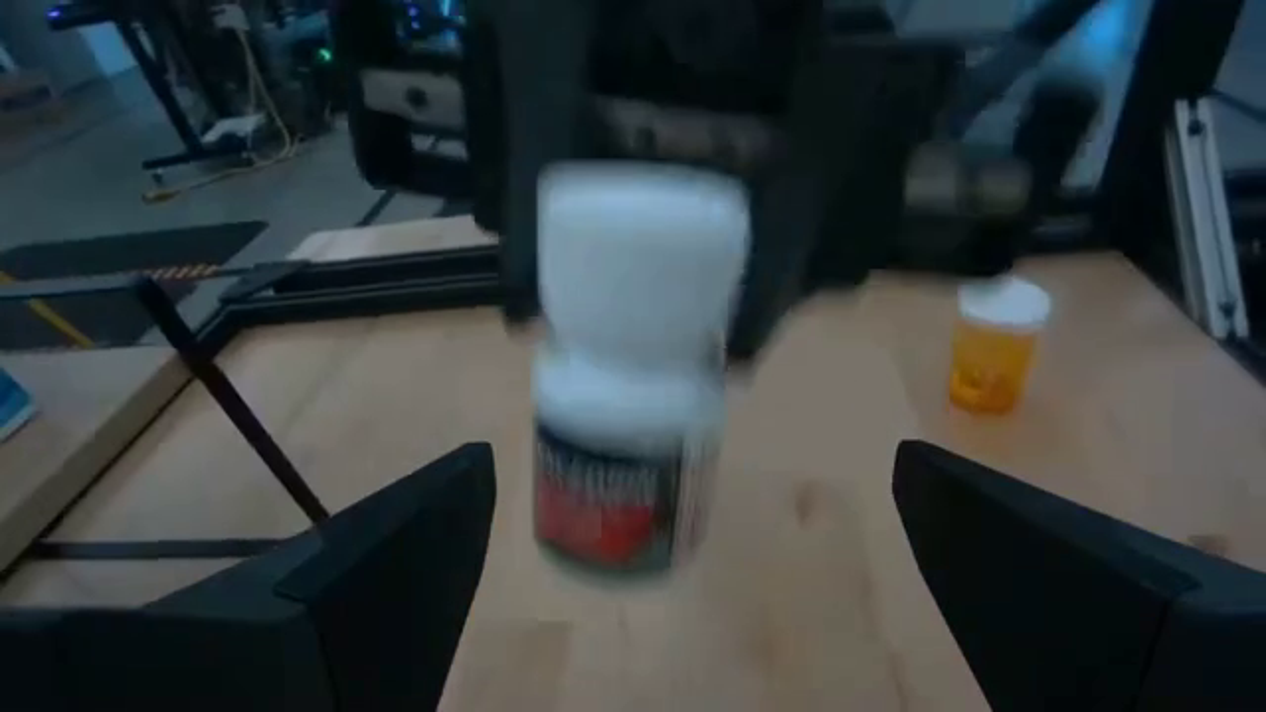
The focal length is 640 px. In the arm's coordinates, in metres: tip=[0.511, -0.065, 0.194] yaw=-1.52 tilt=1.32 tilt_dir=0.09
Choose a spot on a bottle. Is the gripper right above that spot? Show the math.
Bottle: pixel (633, 376)
Going straight down, the gripper lands at: (697, 473)
Offset right in the image ≈ -0.008 m
Offset up in the image ≈ 0.003 m
Image right, in the arm's axes = (cos(yaw), sin(yaw)) = (cos(-1.52), sin(-1.52)) = (0.051, -0.999)
Image up, in the arm's axes = (-sin(yaw), cos(yaw)) = (0.999, 0.051)
Move = offset right × image right + offset up × image up = -0.008 × (0.051, -0.999) + 0.003 × (0.999, 0.051) = (0.003, 0.008) m
Goal = tip + move = (0.511, -0.065) + (0.003, 0.008) = (0.514, -0.057) m
Distance to move = √(0.003² + 0.008²) = 0.009 m
Lined up (within 0.02 m)? 0.009 < 0.02, so yes
